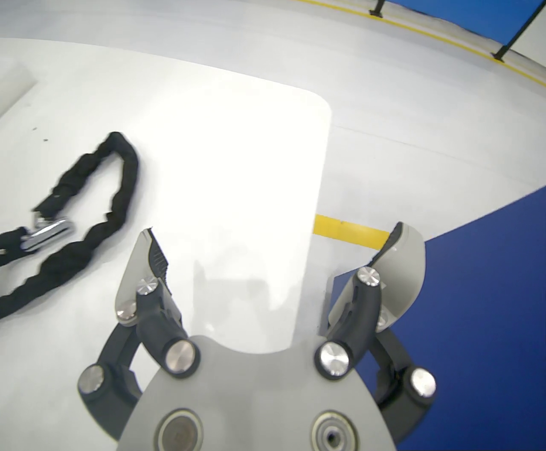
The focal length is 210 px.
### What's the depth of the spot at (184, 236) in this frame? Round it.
Estimated at 23 cm.

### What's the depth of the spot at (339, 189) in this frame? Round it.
Estimated at 103 cm.

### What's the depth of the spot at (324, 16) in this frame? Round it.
Estimated at 181 cm.

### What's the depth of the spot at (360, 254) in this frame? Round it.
Estimated at 89 cm.

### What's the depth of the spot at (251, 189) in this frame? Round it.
Estimated at 26 cm.

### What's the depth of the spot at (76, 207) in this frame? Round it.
Estimated at 23 cm.

